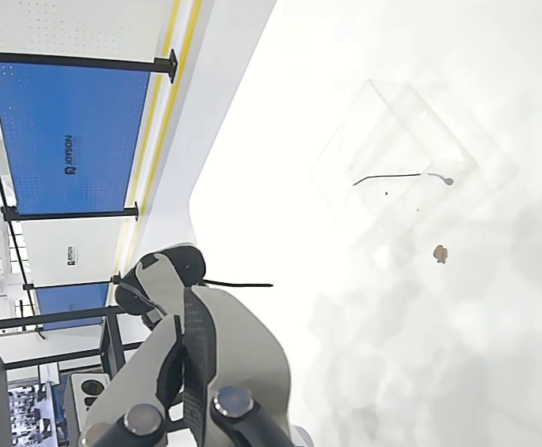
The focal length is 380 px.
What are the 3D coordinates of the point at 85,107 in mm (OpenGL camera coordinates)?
(-1010, 639, -2056)

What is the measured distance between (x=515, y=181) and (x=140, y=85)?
2.096 metres

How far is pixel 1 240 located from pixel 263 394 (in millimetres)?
5460

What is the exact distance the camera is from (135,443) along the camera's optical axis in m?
0.069

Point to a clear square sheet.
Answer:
(395, 137)

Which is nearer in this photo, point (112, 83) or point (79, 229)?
point (112, 83)

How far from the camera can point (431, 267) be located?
330 millimetres

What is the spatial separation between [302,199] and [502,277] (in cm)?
24.0

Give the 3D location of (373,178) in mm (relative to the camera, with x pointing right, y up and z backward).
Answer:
(93, 39, -384)

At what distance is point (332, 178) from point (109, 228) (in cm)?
284.1

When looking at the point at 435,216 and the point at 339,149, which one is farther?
the point at 339,149

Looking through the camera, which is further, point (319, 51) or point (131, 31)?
point (131, 31)

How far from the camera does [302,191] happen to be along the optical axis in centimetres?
47.7

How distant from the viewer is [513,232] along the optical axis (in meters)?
0.278

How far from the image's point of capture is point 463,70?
1.015ft

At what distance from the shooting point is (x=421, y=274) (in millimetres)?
339

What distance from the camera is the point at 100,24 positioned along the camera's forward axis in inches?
64.95

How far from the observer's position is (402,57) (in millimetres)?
355
